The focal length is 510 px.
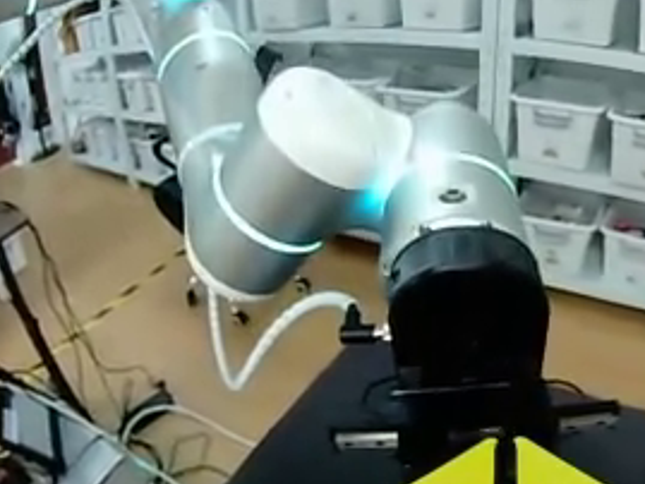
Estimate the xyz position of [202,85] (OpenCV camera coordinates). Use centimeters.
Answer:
(-11.4, -13.5, 43.0)

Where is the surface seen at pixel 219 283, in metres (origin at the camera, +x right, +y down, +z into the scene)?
(-0.079, 0.030, 0.376)

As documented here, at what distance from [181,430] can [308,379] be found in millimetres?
468

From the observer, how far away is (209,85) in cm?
42.9

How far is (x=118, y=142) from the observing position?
325.5 cm

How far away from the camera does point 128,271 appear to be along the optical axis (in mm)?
2448

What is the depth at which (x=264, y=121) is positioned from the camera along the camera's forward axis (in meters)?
0.316

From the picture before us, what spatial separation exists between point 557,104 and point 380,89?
62.7 cm

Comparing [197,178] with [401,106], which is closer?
[197,178]

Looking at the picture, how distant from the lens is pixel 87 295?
2315 mm

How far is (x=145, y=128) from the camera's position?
3.206 m

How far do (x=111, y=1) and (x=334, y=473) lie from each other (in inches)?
128.54

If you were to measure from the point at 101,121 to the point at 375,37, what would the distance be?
2.620 m

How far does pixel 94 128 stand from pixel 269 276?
384.7 centimetres

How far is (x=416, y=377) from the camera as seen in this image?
0.706 feet

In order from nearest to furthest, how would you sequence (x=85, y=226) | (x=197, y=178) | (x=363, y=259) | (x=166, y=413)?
(x=197, y=178), (x=166, y=413), (x=363, y=259), (x=85, y=226)

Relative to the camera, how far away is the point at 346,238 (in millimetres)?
2379

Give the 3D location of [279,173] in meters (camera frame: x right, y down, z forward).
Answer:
(-0.028, -0.042, 0.316)

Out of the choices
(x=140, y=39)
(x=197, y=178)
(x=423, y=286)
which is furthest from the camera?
(x=140, y=39)

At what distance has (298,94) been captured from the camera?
32.0cm

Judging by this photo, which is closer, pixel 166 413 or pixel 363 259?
pixel 166 413

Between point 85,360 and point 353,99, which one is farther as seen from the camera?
point 85,360

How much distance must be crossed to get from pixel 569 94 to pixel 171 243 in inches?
79.95
